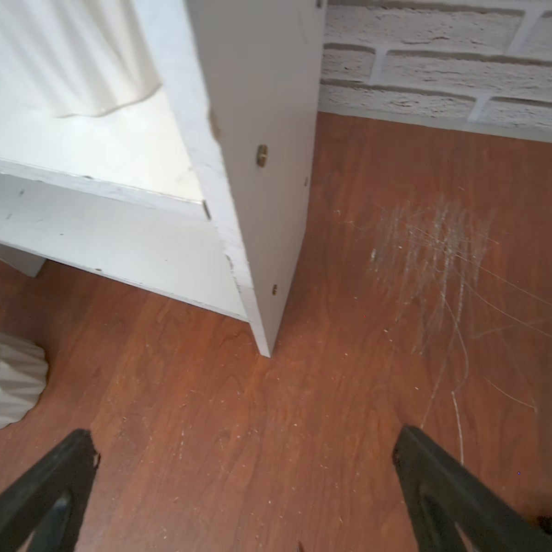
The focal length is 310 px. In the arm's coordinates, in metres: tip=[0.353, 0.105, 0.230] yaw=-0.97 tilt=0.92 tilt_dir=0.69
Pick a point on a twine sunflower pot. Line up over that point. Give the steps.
Twine sunflower pot: at (0, 397)
Going straight down, the gripper lands at: (278, 439)
Error right in the image ≈ -0.260 m
Error up in the image ≈ 0.030 m
Image right, in the arm's axes = (cos(yaw), sin(yaw)) = (cos(-0.97), sin(-0.97)) = (0.565, -0.825)
Image up, in the arm's axes = (-sin(yaw), cos(yaw)) = (0.825, 0.565)
Move = error right * image right + error up * image up = -0.260 * (0.565, -0.825) + 0.030 * (0.825, 0.565) = (-0.122, 0.231) m
Target = tip + move = (0.353, 0.105) + (-0.122, 0.231) = (0.231, 0.336) m
Distance to move = sqrt((-0.122)^2 + 0.231^2) = 0.261 m
Lined up already (within 0.02 m)? 0.261 >= 0.02, so no
